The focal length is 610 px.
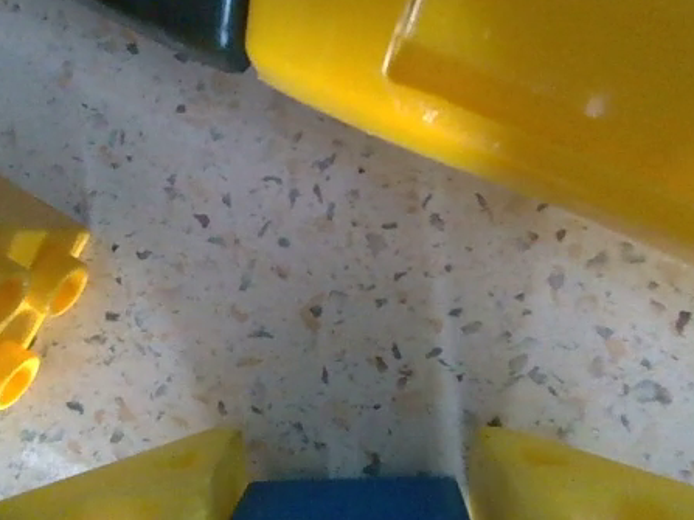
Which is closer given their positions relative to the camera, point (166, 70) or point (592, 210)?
point (592, 210)

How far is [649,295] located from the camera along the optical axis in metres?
0.09

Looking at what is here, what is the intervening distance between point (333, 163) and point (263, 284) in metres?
0.02

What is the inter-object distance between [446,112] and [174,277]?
56mm

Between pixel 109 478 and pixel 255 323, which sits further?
pixel 255 323

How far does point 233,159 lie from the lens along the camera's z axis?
9.7 centimetres

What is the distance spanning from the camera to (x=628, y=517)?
72mm

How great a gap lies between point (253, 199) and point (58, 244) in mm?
30

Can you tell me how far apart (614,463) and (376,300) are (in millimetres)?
40

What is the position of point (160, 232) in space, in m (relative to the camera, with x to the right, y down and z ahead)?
(-0.030, -0.005, 0.097)

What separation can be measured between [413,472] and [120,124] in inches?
2.85

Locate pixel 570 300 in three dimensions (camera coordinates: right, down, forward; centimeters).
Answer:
(3.5, 0.6, 9.4)

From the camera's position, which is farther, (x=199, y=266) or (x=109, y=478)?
(x=199, y=266)

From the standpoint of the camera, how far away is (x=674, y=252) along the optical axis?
65mm

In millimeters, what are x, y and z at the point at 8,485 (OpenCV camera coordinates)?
(-55, 37, 100)

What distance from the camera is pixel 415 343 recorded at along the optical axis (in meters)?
0.10

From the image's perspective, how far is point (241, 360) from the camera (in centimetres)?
9.7

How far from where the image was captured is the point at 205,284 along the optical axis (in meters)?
0.10

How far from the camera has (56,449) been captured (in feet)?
0.33

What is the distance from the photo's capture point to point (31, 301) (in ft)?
0.28

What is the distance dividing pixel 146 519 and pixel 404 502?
1.39 inches
